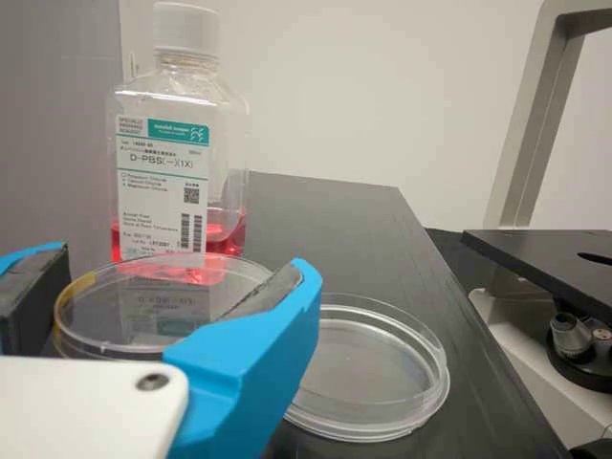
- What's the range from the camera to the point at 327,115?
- roughly 1.003 meters
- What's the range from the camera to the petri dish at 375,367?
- roughly 0.207 meters
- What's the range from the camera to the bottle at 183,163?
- roughly 0.248 meters
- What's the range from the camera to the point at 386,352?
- roughly 0.220 meters
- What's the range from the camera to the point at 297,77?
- roughly 0.982 meters
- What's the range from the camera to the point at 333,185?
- roughly 0.634 meters
